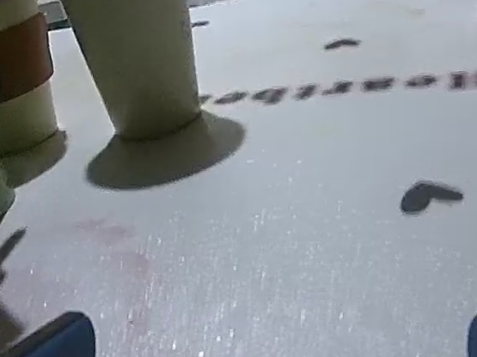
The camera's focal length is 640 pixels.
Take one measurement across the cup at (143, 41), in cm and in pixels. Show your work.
True size ≈ 6.3 cm
Opposite edges: (86, 62), (190, 26)
Size in the image = √((190 − 86)² + (62 − 26)²) = 110 px
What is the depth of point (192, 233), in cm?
25.3
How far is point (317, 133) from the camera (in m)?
0.32
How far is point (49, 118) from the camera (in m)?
0.40
